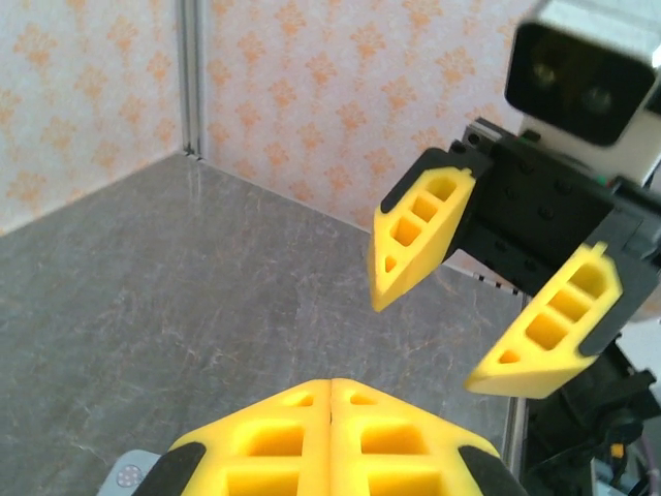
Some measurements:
Which is the closer of the two, the spot at pixel (28,456) or the spot at pixel (595,84)? -> the spot at pixel (595,84)
What's the range from the camera to the spot at pixel (429,114)? -> around 65.7 centimetres
how far between the spot at pixel (181,92) and the spot at pixel (355,64) -> around 36.9 centimetres
Does the gap between the lens and the spot at pixel (247,442) exceed 10 centimetres? (yes/no) -> no
